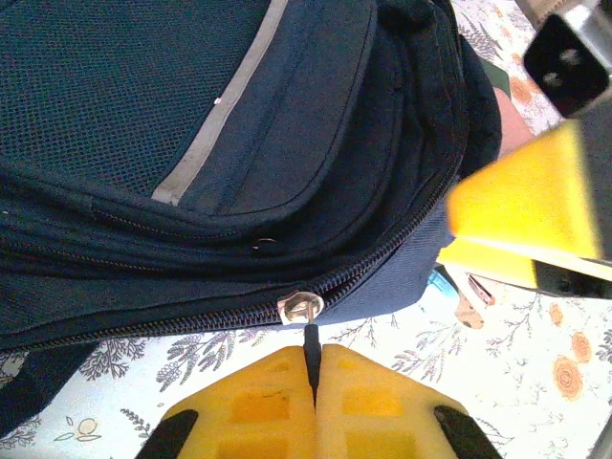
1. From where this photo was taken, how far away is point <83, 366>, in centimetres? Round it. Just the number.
19
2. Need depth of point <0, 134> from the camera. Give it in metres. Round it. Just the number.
0.13
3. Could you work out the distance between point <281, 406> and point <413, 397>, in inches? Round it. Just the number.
1
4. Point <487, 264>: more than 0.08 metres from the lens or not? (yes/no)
Yes.
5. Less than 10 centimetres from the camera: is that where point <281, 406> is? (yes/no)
Yes.
